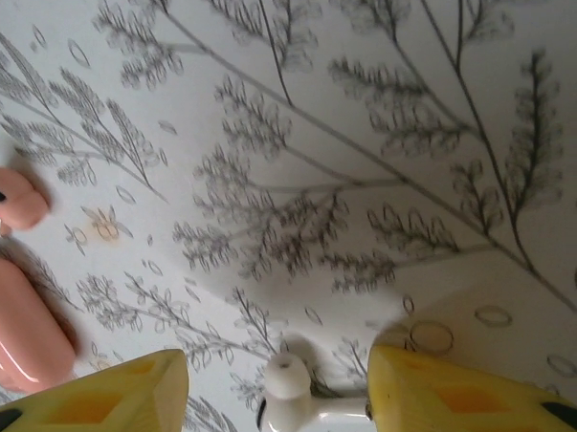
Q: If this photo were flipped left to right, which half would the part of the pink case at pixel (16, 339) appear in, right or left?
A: Right
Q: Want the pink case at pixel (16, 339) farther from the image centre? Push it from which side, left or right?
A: Right
